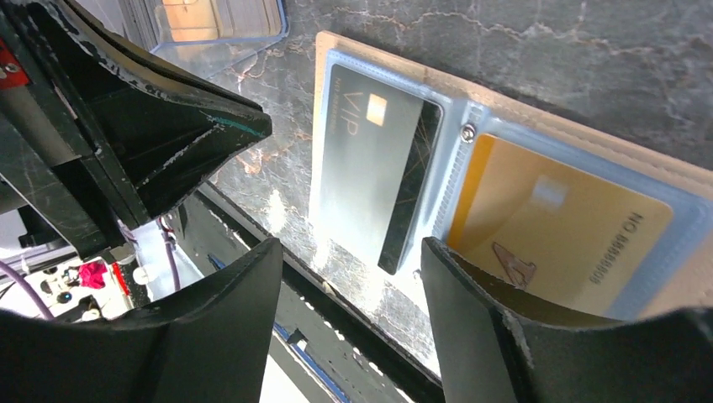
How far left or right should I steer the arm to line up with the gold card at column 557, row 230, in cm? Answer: Right 6.5 centimetres.
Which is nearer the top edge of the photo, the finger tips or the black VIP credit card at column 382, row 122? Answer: The black VIP credit card at column 382, row 122.
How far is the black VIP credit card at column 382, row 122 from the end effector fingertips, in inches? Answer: 2.0 inches.
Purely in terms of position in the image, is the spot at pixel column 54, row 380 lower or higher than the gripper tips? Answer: Lower.
